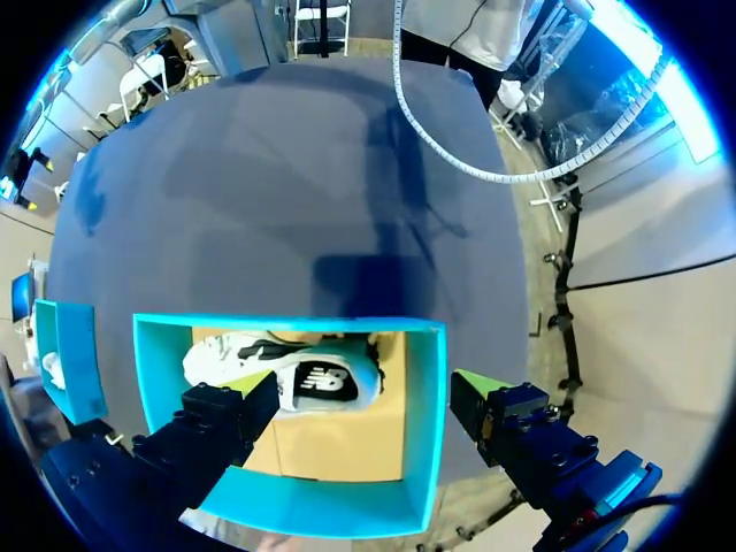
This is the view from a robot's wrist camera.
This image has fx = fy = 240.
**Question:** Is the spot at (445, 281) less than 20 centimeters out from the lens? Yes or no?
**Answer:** no

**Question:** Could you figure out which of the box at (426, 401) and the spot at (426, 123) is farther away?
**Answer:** spot at (426, 123)

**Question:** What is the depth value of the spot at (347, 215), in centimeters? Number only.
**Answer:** 37.5

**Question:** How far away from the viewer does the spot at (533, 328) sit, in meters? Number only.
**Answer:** 1.187

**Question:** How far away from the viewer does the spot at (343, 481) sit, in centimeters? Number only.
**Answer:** 31.2

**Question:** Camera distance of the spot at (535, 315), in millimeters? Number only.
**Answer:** 1196

